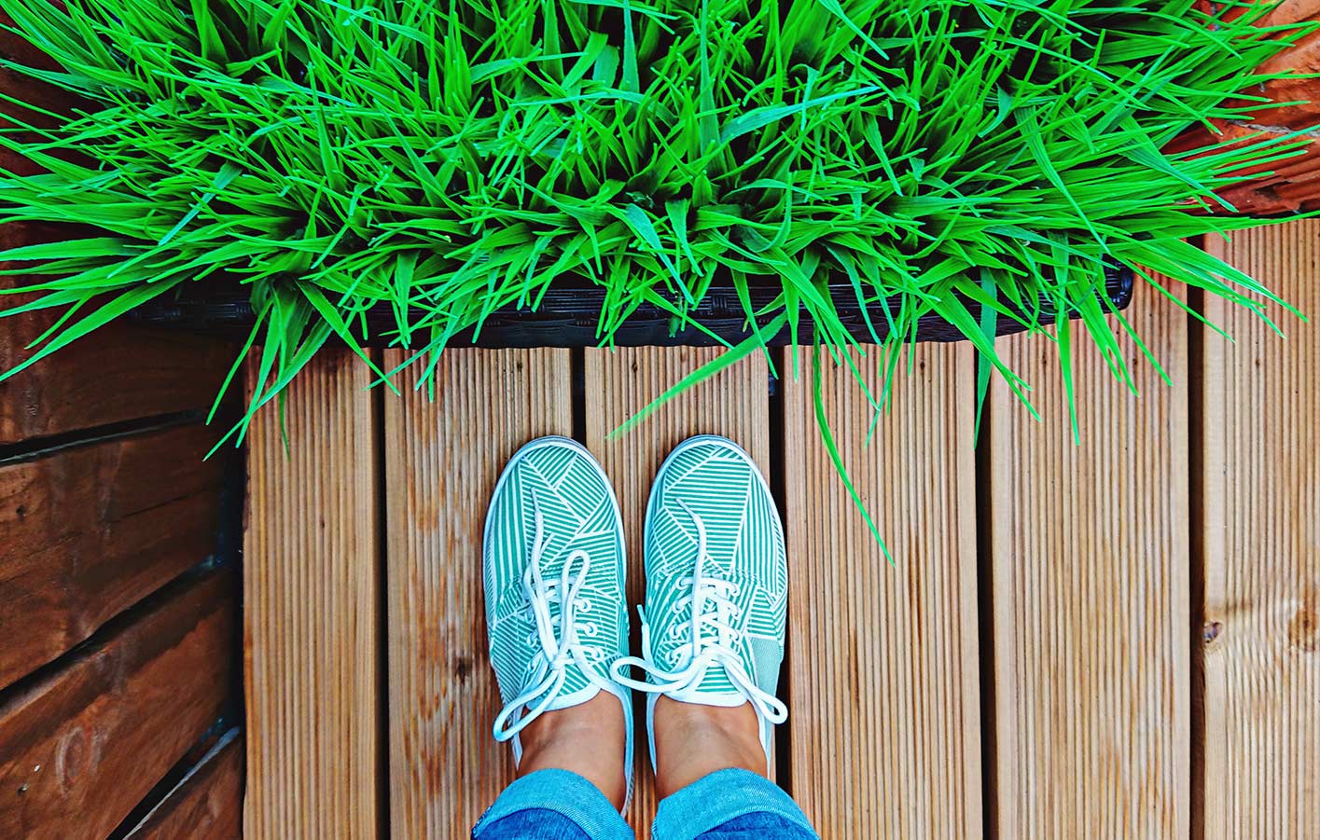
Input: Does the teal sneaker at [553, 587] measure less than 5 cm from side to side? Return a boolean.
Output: False
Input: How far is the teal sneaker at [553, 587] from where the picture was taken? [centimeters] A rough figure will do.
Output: 50 cm
